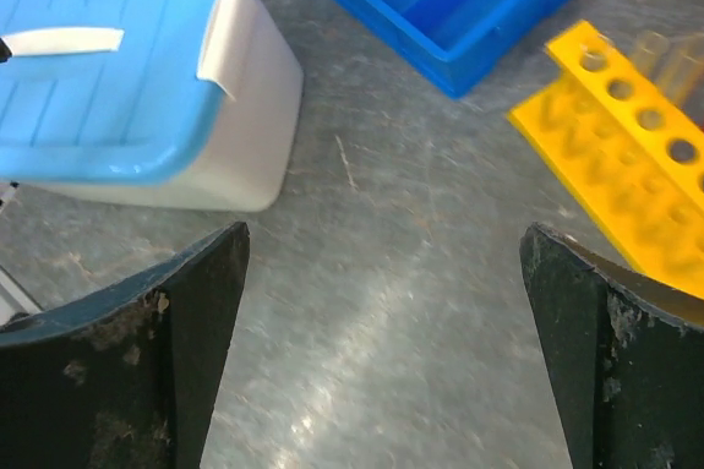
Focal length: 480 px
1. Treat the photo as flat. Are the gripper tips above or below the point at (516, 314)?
Above.
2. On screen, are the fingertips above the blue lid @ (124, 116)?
No.
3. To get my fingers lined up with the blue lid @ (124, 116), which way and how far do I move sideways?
193 millimeters left.
